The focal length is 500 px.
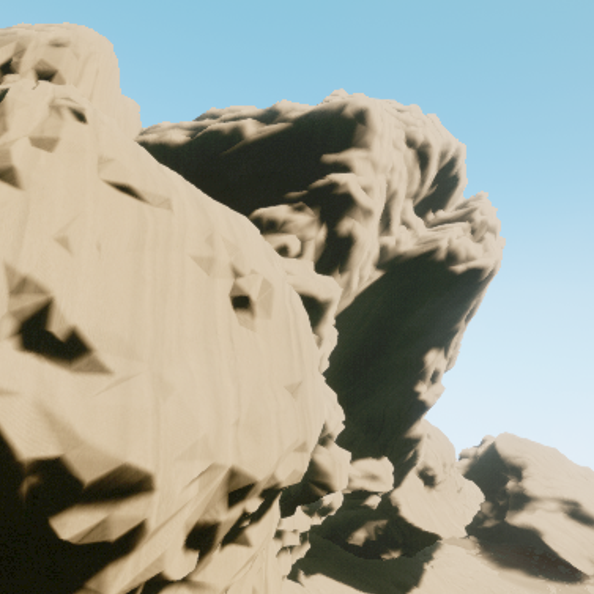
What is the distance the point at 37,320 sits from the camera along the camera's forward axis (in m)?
9.40

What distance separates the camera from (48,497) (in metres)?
8.62

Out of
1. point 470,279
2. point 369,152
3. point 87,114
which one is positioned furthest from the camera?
point 470,279

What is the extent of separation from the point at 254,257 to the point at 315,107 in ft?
65.1

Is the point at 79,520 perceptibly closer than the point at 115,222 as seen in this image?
Yes

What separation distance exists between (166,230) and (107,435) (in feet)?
18.0

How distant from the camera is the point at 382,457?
42820mm

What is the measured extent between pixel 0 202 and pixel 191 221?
5.14m

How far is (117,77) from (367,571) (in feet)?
149

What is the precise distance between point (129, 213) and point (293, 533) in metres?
23.2

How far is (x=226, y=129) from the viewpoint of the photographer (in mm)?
31379

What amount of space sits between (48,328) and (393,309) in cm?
3112

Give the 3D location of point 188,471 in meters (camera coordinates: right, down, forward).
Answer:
(-2.22, 3.57, 10.07)

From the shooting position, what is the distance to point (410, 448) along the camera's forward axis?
45983 millimetres

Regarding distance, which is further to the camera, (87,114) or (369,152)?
(369,152)

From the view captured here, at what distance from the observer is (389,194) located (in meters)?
35.3

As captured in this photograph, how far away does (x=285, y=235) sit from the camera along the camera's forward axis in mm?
27470

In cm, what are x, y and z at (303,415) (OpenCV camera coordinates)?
(16, 334, 1416)

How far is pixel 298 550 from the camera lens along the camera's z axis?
33.1 meters

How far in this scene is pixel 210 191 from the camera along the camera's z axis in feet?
98.4

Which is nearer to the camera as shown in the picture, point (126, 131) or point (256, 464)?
point (256, 464)

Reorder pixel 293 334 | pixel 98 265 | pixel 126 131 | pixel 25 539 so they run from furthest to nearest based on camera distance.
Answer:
pixel 126 131, pixel 293 334, pixel 98 265, pixel 25 539

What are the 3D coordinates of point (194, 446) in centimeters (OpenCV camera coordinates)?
(-214, 312, 1028)
